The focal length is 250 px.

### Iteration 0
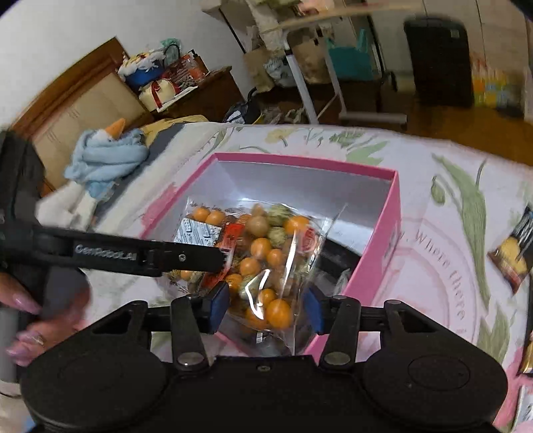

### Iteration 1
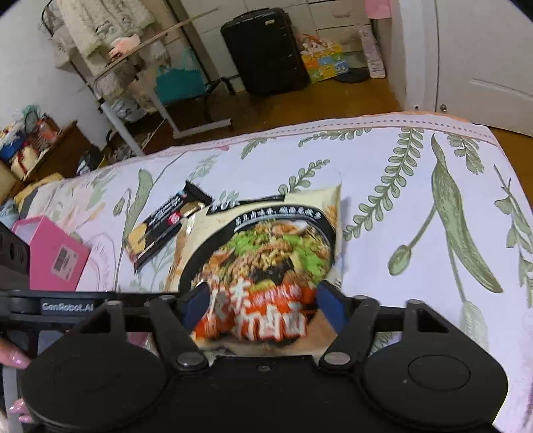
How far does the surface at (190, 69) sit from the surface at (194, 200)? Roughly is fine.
1.38 metres

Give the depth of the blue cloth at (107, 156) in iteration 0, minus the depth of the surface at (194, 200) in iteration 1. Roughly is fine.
0.49 metres

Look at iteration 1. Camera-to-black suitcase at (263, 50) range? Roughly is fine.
1.10 metres

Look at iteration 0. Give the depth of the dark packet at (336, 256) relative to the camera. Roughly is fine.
0.29 metres

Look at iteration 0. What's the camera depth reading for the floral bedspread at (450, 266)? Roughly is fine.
0.23 metres

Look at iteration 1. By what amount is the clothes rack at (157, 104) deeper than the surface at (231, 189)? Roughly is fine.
0.86 metres

